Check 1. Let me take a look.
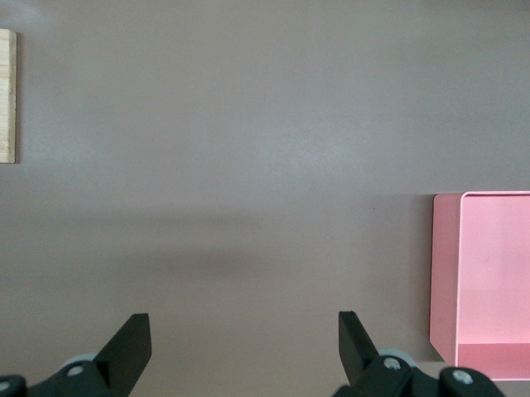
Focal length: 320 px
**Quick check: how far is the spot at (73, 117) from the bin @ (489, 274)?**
85.2 cm

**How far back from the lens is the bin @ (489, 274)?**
62.1 cm

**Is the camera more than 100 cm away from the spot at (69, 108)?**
nope

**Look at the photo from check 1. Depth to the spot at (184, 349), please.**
62.6 cm

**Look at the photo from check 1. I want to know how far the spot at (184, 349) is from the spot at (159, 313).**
8.7 cm

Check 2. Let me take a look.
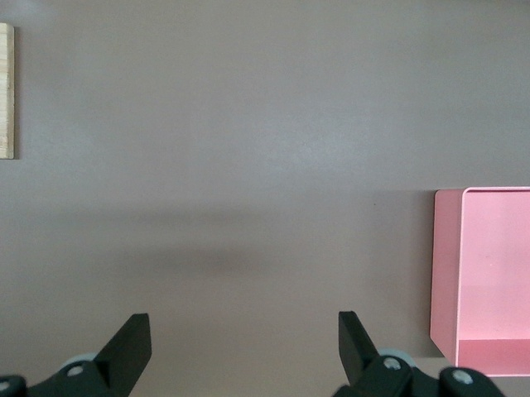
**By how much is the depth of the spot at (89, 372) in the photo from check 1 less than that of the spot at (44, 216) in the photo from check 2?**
50.1 cm

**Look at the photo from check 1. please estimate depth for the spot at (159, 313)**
62.0 cm

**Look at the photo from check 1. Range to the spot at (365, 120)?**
60.1 cm

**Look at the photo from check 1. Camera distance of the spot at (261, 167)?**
60.5 cm

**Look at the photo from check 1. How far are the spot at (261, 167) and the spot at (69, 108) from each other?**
37.6 cm

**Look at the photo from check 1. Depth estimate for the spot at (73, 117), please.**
59.4 cm

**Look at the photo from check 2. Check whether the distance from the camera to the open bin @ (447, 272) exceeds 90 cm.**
nope

